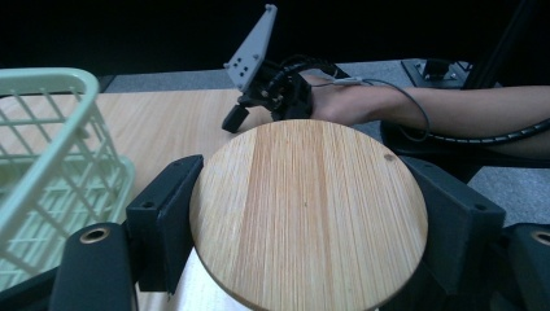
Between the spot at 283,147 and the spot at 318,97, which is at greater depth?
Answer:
the spot at 318,97
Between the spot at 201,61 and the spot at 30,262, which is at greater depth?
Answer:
the spot at 201,61
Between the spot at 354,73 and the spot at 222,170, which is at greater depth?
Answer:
the spot at 354,73
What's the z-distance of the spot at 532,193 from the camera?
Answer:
110.8 cm
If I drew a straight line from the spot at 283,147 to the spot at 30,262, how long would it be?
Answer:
31.1 cm
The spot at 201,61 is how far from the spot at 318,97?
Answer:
122.2 cm
